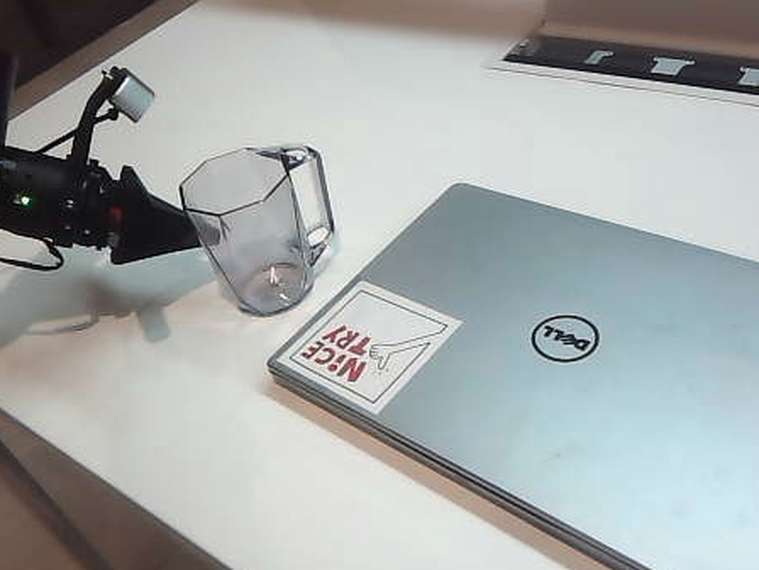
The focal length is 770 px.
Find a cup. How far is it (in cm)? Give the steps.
Location: (256, 236)
Edges: (236, 151), (307, 294)
Span in the image = √((307 − 236)² + (294 − 151)²) = 160 px
Physical span ≈ 11.8 cm
Depth = focal length × physical span ÷ span in the image = 770 × 11.8 ÷ 160 = 56.8 cm
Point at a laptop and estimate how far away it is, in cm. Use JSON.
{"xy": [615, 407], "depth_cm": 43.4}
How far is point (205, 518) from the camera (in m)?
0.463
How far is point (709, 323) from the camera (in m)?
0.464
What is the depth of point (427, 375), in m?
0.481
